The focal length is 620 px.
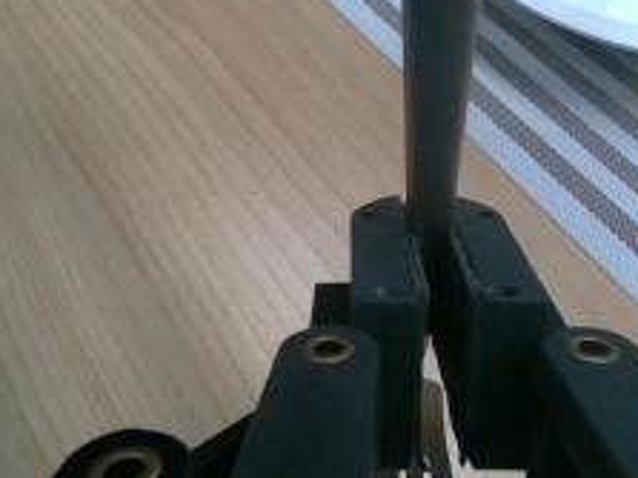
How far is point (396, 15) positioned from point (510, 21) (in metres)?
0.056

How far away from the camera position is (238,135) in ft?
0.836

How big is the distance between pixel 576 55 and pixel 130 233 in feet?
0.698

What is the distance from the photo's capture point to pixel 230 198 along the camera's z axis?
237 millimetres

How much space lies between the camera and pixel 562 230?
0.226 meters

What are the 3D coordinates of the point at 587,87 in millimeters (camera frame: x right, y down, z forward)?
(121, -68, 269)

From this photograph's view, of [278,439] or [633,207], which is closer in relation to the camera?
[278,439]

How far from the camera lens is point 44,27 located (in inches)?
11.66

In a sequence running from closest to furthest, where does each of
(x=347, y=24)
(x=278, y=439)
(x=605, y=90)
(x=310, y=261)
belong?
1. (x=278, y=439)
2. (x=310, y=261)
3. (x=605, y=90)
4. (x=347, y=24)

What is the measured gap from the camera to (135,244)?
226 mm

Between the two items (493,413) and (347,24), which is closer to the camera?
(493,413)

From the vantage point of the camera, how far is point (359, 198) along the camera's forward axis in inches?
9.28

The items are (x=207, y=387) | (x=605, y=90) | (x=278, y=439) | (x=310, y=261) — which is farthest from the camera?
(x=605, y=90)

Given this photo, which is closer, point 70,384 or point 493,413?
point 493,413

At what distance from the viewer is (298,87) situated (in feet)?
0.889

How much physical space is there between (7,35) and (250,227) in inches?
6.36

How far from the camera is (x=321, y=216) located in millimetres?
232

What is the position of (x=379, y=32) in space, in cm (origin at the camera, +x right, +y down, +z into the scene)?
(2.9, -9.8, 29.1)

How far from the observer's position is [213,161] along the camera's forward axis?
24.8cm

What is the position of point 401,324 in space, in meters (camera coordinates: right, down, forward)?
(0.010, 0.010, 0.073)

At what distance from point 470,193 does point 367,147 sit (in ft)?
0.149

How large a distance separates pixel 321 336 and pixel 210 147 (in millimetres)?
192
